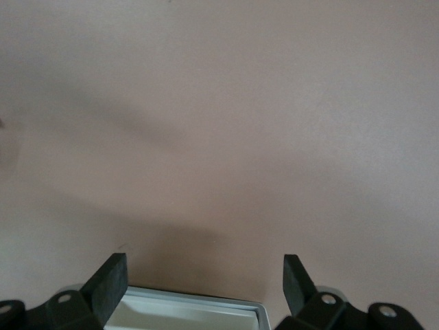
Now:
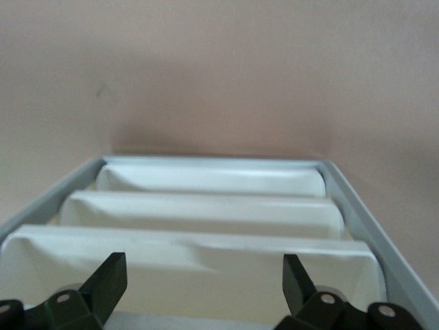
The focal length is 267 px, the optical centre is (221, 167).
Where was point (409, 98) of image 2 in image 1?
hidden
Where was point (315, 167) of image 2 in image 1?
[254, 310]
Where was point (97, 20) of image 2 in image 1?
[132, 210]
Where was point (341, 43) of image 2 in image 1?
[275, 247]
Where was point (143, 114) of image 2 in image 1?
[148, 264]
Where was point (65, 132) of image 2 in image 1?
[87, 265]
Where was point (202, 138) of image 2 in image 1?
[185, 282]
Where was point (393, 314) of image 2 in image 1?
on the gripper
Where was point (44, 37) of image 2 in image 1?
[92, 212]
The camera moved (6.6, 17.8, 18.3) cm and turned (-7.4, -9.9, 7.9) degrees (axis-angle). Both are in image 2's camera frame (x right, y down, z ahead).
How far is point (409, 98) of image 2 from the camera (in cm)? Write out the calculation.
Match in image 1: hidden, so can't triangulate
Estimated depth ~ 26.8 cm
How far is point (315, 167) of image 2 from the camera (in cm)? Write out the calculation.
Match in image 1: (254, 310)
Lens distortion: small
Without the rotation = (254, 310) rotated by (7.4, 9.9, -7.9) degrees = (316, 264)
Shift in y = 264 - 167 = 97 px
Pixels from centre = 264 - 167 = 97 px
Depth = (focal length * move down - pixels from centre * move ahead) / shift = (267 * 17.8 - 97 * 18.3) / 97 = (4752.6 - 1775.1) / 97 = 2977.5 / 97 = 30.7 cm
